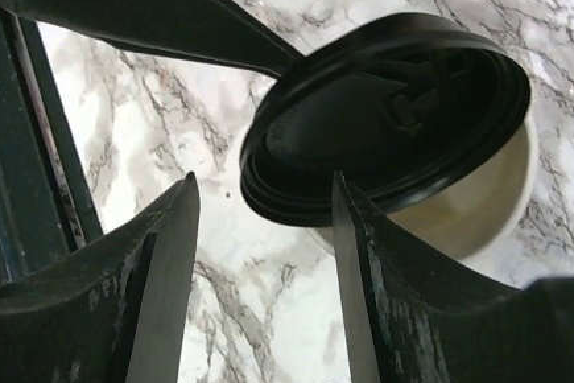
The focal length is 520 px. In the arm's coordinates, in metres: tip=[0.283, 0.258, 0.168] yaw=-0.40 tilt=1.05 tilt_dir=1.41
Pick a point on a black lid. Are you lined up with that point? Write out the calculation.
Black lid: pixel (405, 103)
Spot straight below the gripper: (289, 193)
Gap right in the picture ~ 0.038 m
Gap up in the picture ~ 0.027 m
Picture right, in the arm's axes = (cos(yaw), sin(yaw)) = (cos(-0.40), sin(-0.40)) = (0.921, -0.389)
Picture up, in the arm's axes = (-sin(yaw), cos(yaw)) = (0.389, 0.921)
Move = gap right * picture right + gap up * picture up = 0.038 * (0.921, -0.389) + 0.027 * (0.389, 0.921) = (0.046, 0.010) m
Target = tip + move = (0.283, 0.258) + (0.046, 0.010) = (0.329, 0.268) m
Length of the move = sqrt(0.046**2 + 0.010**2) = 0.047 m
Lined up (within 0.02 m)? 0.047 >= 0.02, so no
